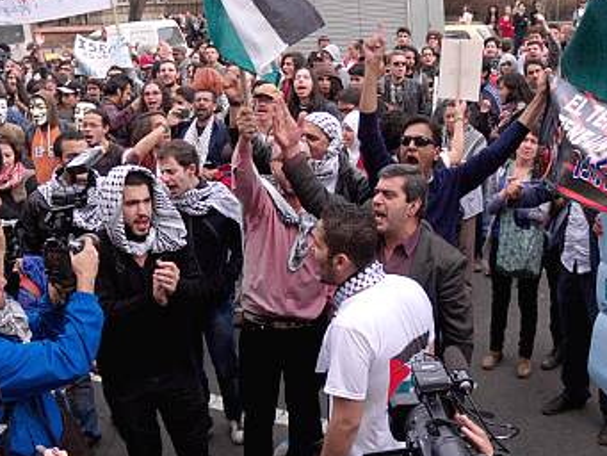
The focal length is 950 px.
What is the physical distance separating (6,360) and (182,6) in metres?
52.2

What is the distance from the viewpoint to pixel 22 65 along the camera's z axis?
16.8 m

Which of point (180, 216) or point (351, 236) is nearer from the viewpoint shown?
point (351, 236)

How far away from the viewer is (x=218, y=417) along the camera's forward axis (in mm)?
5898

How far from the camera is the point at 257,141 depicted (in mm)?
5317

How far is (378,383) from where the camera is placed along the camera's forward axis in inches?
125

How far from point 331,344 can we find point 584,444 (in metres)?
2.71

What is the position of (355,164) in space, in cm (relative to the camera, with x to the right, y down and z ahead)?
(36, -43, 652)

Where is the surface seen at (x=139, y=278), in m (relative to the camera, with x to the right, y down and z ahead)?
(-0.71, 0.22, 4.11)

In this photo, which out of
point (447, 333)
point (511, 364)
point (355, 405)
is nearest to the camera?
point (355, 405)

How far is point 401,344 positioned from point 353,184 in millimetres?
2627

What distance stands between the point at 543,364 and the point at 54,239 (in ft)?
12.3

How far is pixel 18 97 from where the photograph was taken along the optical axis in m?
12.6

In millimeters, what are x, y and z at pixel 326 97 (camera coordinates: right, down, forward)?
(239, -1346, 9776)

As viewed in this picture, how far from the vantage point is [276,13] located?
16.5 ft

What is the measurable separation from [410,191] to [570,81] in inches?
31.8

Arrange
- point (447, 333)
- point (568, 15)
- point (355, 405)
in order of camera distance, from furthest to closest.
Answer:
point (568, 15) → point (447, 333) → point (355, 405)

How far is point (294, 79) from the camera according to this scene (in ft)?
29.5

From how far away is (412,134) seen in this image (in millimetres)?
4855

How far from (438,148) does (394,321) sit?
6.91 feet

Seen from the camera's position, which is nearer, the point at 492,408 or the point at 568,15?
the point at 492,408

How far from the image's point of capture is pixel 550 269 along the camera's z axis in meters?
6.30

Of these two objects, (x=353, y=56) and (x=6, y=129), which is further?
(x=353, y=56)
